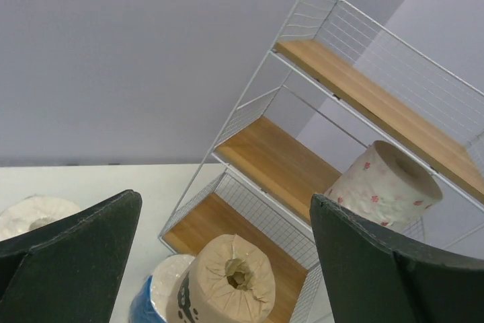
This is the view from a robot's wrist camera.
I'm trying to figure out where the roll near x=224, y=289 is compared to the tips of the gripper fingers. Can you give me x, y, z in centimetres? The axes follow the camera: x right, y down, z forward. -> (-0.5, 11.3, 15.6)
